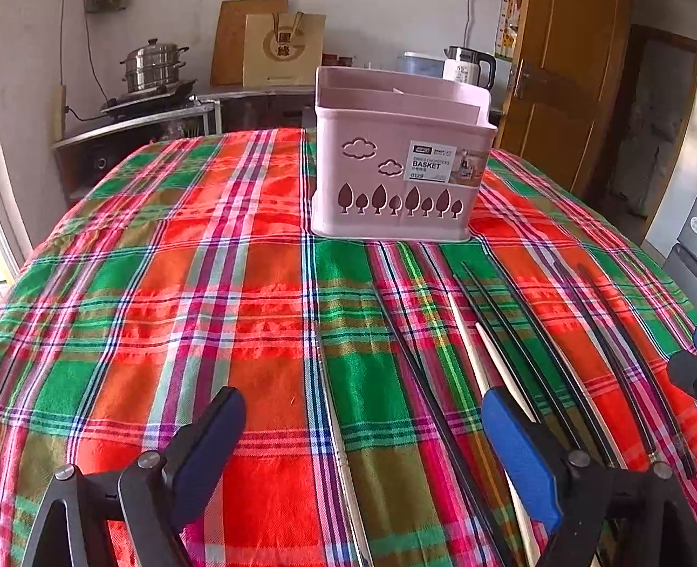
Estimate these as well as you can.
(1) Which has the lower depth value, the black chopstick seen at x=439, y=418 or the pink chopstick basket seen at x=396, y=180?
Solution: the black chopstick
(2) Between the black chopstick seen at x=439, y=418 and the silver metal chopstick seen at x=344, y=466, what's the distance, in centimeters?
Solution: 5.4 centimeters
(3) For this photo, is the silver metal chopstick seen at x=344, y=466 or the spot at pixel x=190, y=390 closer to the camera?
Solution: the silver metal chopstick seen at x=344, y=466
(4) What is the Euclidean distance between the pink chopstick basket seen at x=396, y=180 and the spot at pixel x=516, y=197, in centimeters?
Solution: 23.7 centimeters
